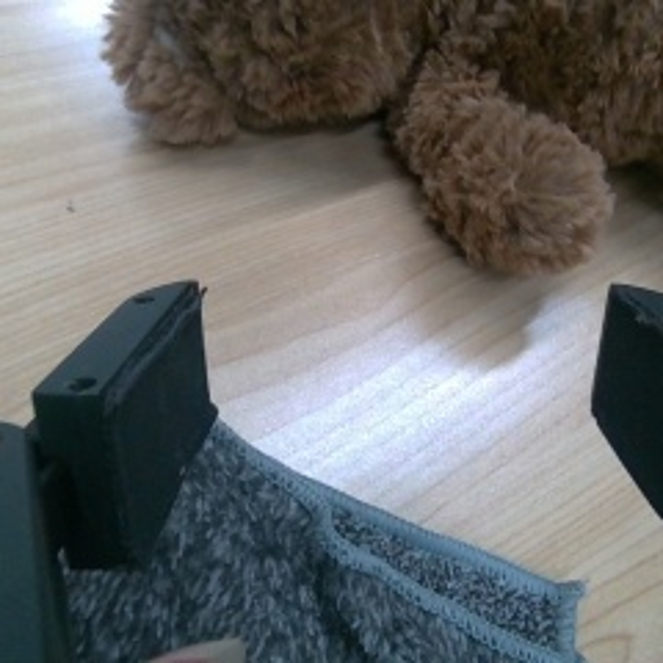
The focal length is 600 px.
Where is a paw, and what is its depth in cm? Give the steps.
Pixel: (504, 189)
Edge pixels: (448, 240), (541, 113)
Size in pixels = sqrt((541 - 448)**2 + (240 - 113)**2) = 157 px
Physical size ~ 5.3 cm
Distance from the camera = focal length * physical size / size in pixels = 600 * 5.3 / 157 = 20.3 cm
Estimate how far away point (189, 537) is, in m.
0.145
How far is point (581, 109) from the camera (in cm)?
21.2
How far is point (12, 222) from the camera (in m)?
0.205
